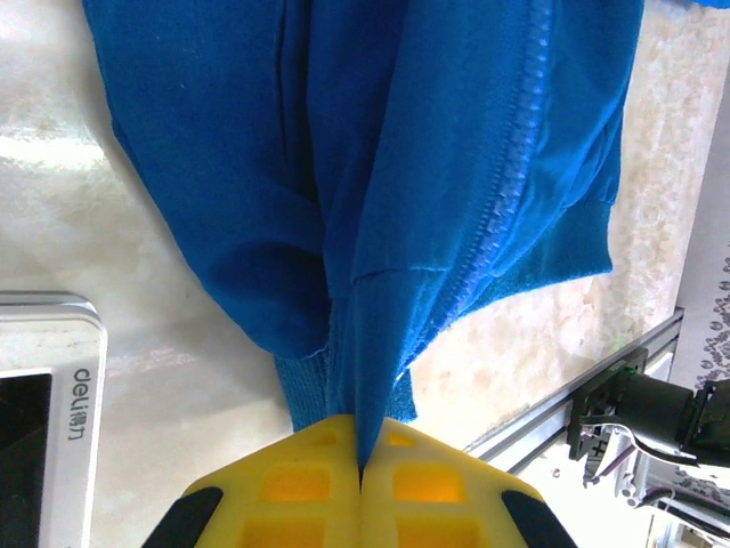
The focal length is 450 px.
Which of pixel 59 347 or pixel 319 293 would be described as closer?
pixel 59 347

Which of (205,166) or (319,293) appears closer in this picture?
(205,166)

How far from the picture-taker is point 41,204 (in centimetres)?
9.9

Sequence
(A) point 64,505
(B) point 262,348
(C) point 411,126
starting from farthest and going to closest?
(B) point 262,348, (A) point 64,505, (C) point 411,126

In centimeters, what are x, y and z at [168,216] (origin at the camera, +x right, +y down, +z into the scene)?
(-4.8, -1.6, 11.3)

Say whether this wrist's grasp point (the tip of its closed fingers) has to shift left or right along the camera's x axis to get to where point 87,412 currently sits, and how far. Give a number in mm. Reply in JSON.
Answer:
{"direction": "left", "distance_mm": 62}

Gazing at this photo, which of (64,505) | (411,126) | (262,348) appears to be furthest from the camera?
(262,348)

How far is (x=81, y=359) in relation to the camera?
98mm

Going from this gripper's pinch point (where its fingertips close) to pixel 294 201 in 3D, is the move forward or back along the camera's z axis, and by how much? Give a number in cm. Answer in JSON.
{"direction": "forward", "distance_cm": 2.3}

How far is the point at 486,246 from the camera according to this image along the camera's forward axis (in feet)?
0.275

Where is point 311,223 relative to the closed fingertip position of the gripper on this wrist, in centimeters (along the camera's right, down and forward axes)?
(-1.3, -4.9, 2.5)

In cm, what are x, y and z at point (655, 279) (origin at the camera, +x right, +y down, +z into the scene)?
(34.2, 0.1, 51.1)

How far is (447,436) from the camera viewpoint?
0.248m

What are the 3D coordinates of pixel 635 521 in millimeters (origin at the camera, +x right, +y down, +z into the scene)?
(456, 398, 726)

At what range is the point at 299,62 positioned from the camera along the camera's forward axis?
109 millimetres

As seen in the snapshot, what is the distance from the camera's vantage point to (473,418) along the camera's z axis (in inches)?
10.41

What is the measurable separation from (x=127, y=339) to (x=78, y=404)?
23 mm

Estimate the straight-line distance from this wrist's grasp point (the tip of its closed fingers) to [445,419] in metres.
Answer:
0.161

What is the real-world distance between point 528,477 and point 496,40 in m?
0.353

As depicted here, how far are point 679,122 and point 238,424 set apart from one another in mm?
525

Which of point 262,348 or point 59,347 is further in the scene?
point 262,348

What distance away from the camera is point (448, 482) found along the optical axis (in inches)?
2.81

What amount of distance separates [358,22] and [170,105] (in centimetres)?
4.5

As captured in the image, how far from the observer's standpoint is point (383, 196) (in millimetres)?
83

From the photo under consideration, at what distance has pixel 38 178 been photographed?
0.320 ft

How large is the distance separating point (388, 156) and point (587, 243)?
21.3 cm
